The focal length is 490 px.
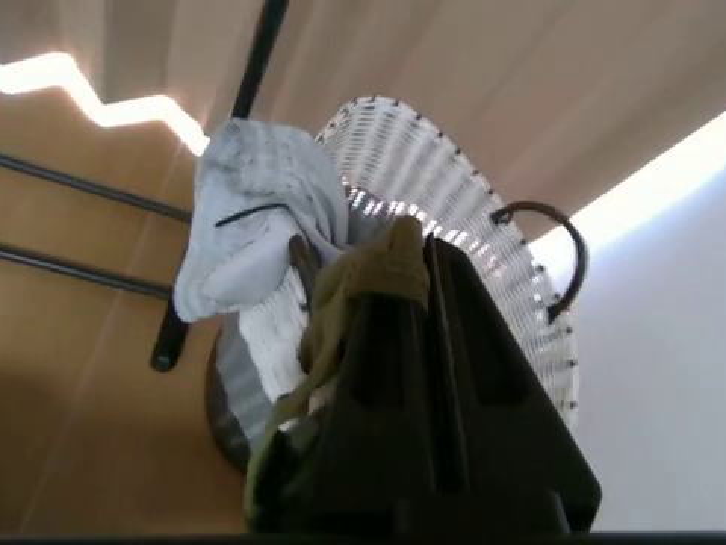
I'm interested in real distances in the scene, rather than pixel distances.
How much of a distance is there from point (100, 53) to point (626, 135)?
2.984 ft

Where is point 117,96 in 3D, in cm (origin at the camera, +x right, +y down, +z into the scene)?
(-43.3, -31.1, 88.2)

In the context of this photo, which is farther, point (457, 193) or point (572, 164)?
point (572, 164)

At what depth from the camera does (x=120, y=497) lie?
674 millimetres

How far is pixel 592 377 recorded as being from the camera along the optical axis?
0.861 metres

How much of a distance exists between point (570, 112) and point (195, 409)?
785 mm

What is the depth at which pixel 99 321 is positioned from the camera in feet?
2.432

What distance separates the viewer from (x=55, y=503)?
0.641m

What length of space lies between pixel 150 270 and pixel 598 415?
78.8 centimetres

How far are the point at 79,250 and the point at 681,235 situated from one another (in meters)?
0.950

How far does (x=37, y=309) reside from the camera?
0.714 metres

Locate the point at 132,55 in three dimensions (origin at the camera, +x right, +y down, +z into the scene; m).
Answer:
(-0.392, -0.370, 0.850)

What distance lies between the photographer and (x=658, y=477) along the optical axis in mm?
716

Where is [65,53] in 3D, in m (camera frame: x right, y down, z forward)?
(-0.506, -0.373, 0.854)

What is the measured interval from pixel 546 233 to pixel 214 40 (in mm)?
751

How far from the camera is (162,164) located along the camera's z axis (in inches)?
34.52

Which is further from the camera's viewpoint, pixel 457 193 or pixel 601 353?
pixel 601 353

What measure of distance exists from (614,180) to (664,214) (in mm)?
128

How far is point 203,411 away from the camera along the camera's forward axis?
2.500 ft

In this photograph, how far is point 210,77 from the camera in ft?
2.949
